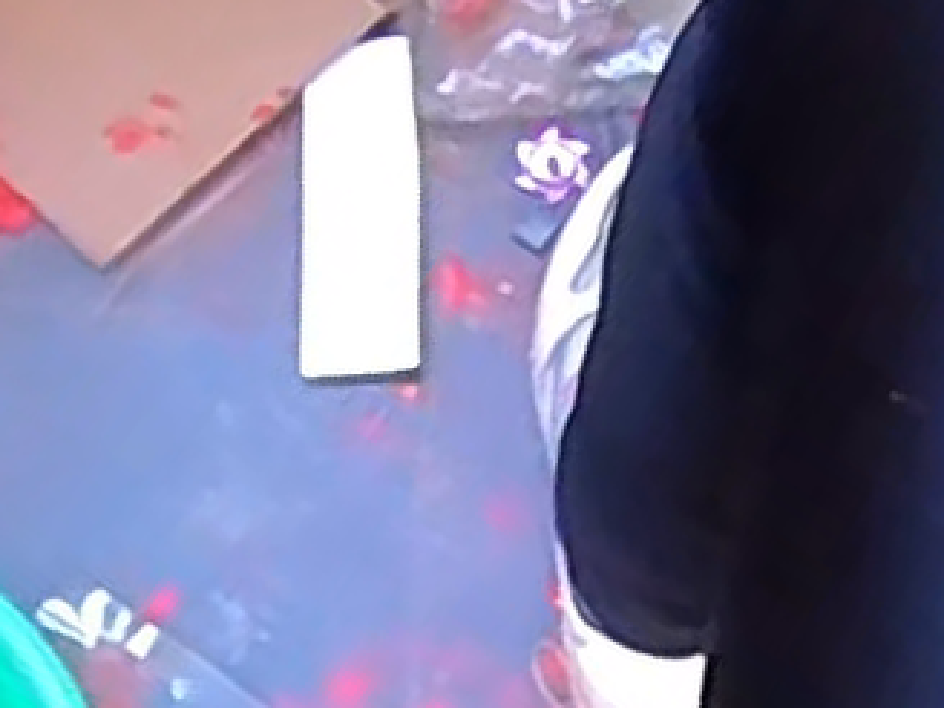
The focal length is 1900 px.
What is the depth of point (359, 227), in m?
0.810
